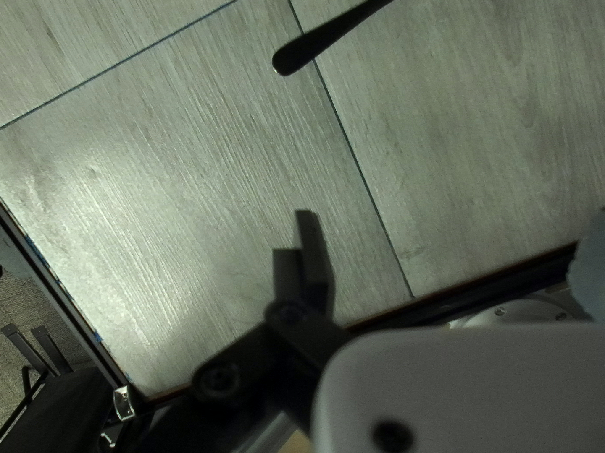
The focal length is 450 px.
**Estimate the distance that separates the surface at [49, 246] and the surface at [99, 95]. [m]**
0.157

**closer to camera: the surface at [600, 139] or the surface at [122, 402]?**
surface at [600, 139]

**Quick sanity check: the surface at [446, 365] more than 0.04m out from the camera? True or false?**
true

